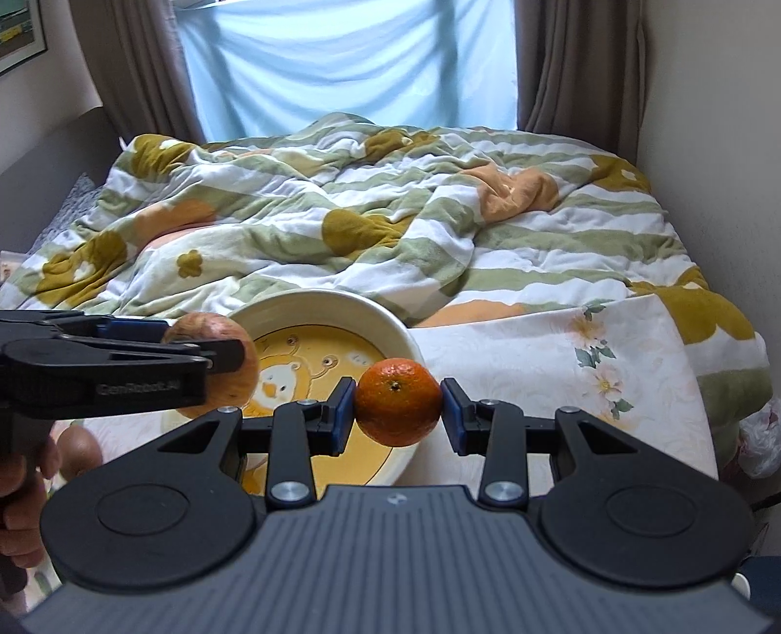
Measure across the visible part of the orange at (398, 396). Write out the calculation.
True span ≈ 3.3 cm
Edges: (398, 358), (398, 447)
Span in the image = 447 − 358 = 89 px
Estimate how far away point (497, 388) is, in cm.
25.5
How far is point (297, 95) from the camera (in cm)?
123.9
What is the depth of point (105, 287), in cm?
71.9
